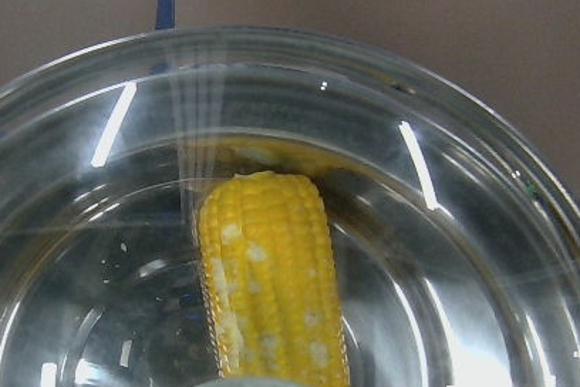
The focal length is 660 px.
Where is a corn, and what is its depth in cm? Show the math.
Location: (273, 285)
Endpoints: (208, 303), (337, 287)
Size in pixels = √((337 - 208)² + (303 - 287)²) = 130 px
Actual size ≈ 4.8 cm
Distance from the camera = focal length × actual size / size in pixels = 660 × 4.8 / 130 = 24.4 cm
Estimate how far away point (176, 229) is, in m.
0.271
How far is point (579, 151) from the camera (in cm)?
33.6
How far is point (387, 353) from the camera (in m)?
0.282
